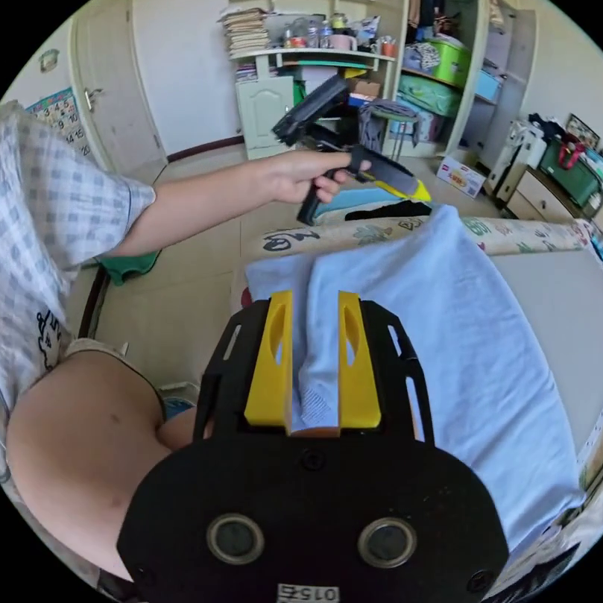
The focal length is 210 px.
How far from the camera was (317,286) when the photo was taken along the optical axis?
0.311 m

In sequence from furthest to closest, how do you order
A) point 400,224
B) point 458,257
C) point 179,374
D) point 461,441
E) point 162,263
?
point 162,263 → point 179,374 → point 400,224 → point 458,257 → point 461,441

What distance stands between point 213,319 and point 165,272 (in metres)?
0.539

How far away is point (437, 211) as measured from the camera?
37.7 centimetres

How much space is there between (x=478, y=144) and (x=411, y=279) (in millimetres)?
3277

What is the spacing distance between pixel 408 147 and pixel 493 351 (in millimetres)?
2532

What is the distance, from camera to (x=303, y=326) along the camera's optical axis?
29.1 centimetres

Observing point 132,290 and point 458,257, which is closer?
point 458,257

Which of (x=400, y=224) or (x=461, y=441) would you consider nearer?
(x=461, y=441)

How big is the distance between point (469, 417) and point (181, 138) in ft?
11.664

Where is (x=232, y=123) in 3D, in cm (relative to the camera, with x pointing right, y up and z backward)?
(-95.0, 229.6, -210.1)

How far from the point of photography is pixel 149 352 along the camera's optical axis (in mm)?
938

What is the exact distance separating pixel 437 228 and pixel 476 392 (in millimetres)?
311

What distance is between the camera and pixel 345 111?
5.772 ft

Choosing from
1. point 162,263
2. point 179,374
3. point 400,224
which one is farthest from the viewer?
point 162,263

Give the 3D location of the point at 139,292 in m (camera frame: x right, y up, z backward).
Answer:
(-1.039, 0.056, -1.137)

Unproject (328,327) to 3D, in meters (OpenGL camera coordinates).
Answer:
(0.035, -0.035, -0.278)

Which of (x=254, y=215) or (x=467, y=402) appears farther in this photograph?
(x=254, y=215)

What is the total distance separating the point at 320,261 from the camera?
33.3 centimetres

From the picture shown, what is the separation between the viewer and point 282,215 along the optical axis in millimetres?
1407

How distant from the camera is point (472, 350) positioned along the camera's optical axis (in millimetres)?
247

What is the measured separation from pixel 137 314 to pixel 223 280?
0.587 m

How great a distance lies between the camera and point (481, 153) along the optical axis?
171.0 cm
